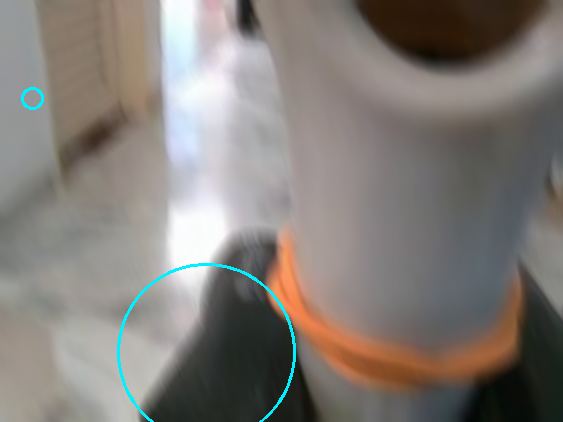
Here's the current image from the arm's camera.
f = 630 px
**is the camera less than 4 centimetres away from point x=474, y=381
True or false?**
False

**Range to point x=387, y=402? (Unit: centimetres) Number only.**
6.2

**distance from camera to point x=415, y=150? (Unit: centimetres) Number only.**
5.8

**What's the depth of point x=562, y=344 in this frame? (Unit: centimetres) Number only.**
7.1

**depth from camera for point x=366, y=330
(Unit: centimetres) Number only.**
5.8

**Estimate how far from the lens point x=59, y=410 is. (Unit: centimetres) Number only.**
111.8

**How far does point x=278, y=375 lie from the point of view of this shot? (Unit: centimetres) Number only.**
6.4

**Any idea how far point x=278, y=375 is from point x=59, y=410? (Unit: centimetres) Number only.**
117.1

